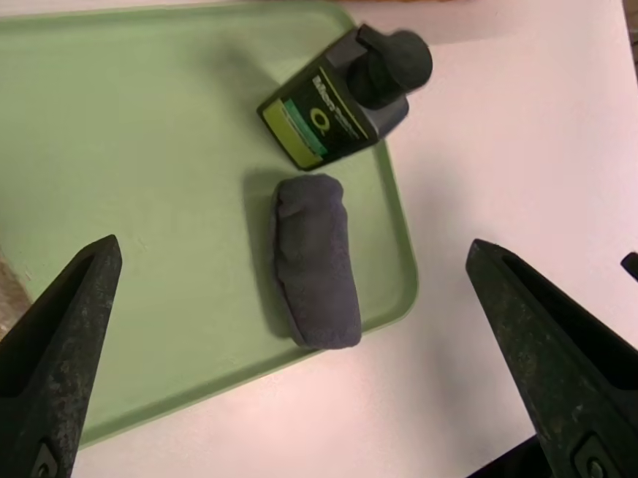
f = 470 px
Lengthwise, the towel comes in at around 0.123 metres.
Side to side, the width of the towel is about 0.056 metres.
